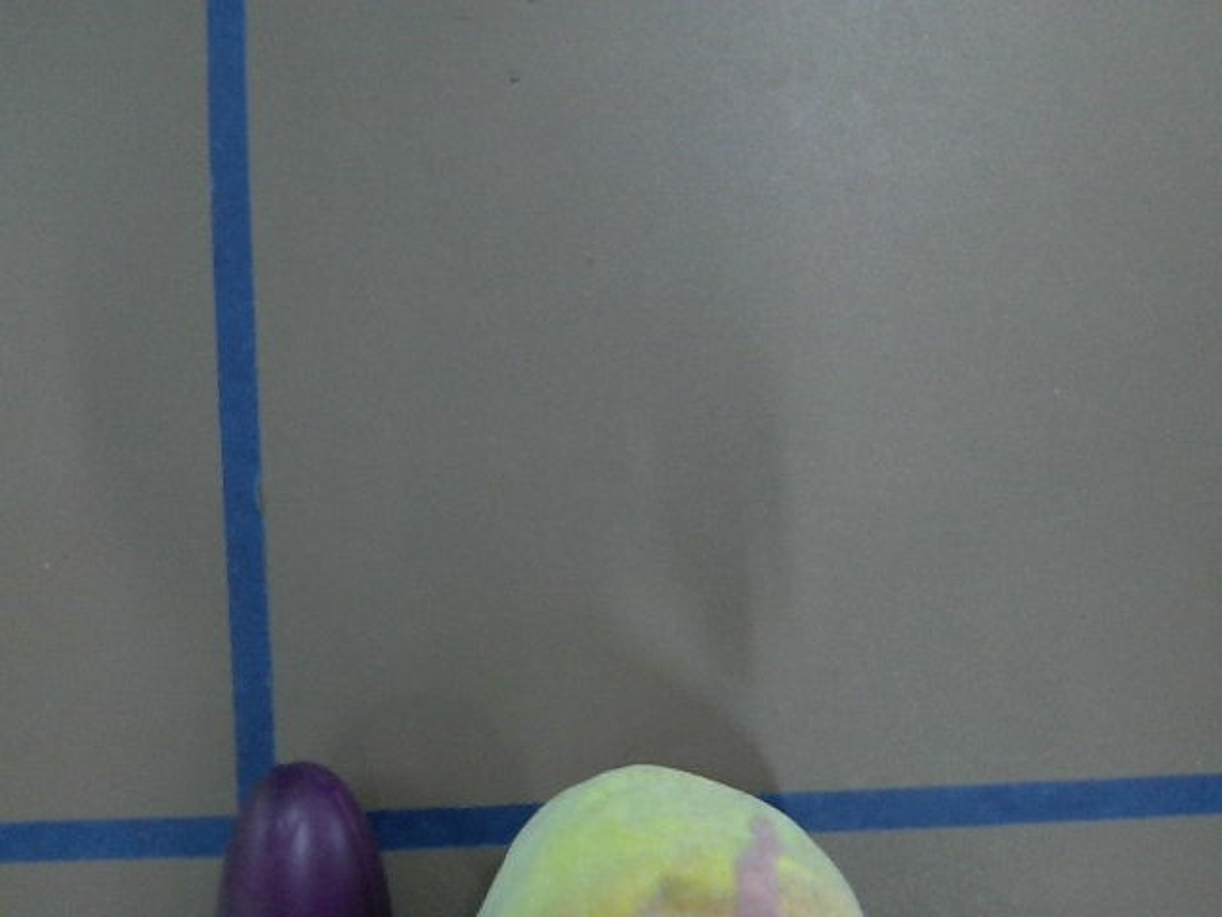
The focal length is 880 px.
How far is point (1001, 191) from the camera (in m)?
0.221
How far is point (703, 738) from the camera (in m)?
0.217
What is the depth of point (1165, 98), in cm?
22.1
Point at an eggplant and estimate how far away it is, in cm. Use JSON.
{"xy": [302, 858], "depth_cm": 19.0}
